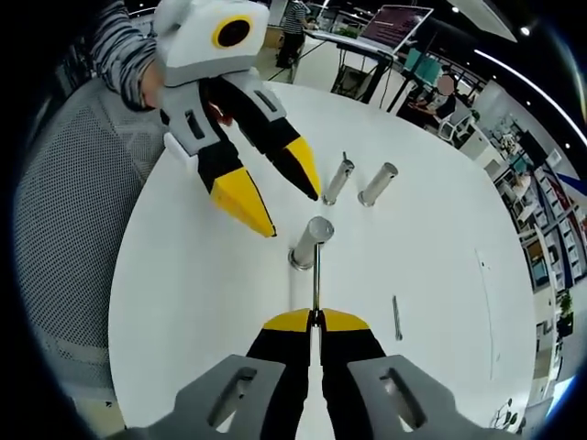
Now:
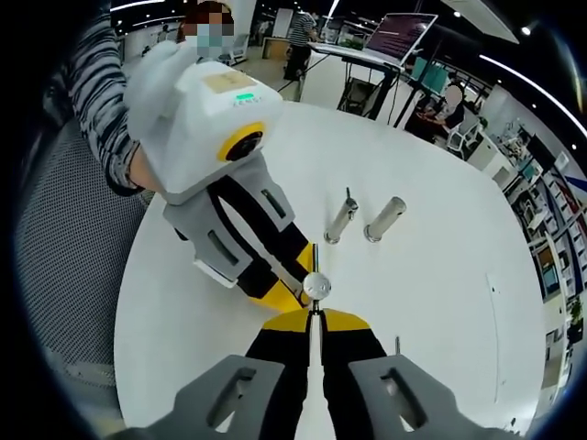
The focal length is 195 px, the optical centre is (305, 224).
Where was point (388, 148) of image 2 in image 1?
[379, 129]
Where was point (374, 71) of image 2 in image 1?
[367, 59]
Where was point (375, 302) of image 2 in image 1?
[372, 261]
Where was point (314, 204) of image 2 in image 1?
hidden
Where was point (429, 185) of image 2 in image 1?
[419, 163]
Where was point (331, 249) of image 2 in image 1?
[328, 209]
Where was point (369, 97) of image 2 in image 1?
[361, 85]
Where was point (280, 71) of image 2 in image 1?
[272, 59]
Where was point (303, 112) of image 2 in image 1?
[296, 92]
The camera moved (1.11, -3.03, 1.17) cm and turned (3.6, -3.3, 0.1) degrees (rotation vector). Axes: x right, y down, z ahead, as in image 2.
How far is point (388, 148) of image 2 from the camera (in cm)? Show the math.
Match in image 1: (379, 129)
Lens distortion: too large to triangulate
Depth by eye ~ 38.1 cm
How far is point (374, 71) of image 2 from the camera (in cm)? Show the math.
Match in image 1: (367, 59)
Lens distortion: too large to triangulate
Depth by eye ~ 134.1 cm
